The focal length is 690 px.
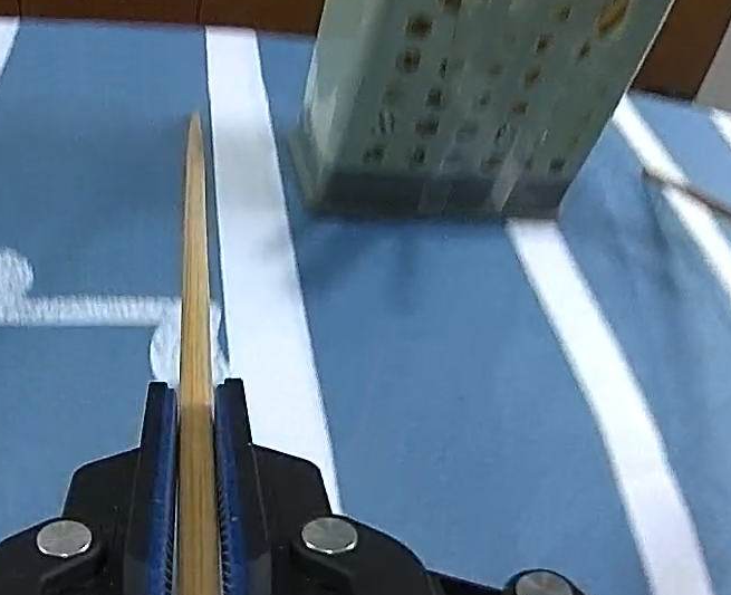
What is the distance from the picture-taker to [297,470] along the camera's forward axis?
9.6 cm

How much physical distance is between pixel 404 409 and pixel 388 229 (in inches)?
3.43

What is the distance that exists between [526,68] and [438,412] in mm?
129

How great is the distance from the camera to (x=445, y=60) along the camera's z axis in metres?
0.239

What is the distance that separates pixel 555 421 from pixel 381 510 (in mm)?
78

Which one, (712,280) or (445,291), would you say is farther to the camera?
(712,280)

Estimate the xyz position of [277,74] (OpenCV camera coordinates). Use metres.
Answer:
(-0.043, -0.115, 0.343)

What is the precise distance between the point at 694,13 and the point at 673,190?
1.687 meters

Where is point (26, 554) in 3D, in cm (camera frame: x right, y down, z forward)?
(-3.6, 3.0, 6.7)

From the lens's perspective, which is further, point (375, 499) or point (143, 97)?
point (143, 97)

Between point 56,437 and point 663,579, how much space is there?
20.3 centimetres

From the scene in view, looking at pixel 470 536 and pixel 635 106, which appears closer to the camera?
pixel 470 536

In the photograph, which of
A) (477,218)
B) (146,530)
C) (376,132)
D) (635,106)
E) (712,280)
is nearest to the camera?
(146,530)

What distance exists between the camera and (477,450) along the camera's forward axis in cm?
22.3

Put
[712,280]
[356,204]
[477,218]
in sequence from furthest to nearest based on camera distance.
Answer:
[712,280], [477,218], [356,204]

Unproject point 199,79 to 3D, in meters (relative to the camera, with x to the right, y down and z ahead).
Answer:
(-0.080, -0.107, 0.320)

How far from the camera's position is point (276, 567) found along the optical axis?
74mm

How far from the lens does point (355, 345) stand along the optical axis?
238 millimetres

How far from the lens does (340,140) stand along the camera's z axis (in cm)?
25.4

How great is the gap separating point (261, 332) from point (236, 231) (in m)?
0.049

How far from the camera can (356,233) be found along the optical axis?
277 mm

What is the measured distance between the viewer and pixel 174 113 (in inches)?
11.67

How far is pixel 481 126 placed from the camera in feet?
0.871
